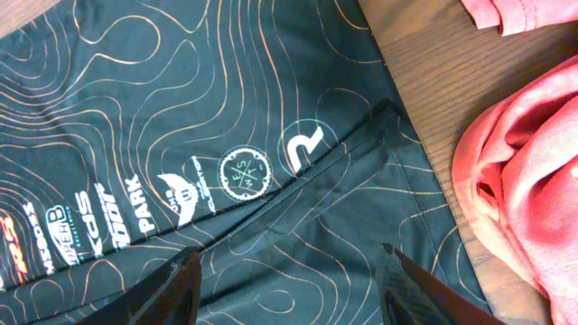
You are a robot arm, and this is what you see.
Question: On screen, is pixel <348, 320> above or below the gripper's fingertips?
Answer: below

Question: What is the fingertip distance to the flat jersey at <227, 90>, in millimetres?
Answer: 168

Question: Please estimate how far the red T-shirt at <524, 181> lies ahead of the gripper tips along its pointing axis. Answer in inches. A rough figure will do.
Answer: 3

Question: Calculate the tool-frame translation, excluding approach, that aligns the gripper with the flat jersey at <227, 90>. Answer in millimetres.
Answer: left by 47, then up by 26

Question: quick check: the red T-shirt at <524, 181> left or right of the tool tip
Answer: right

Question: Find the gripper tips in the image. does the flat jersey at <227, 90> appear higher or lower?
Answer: higher

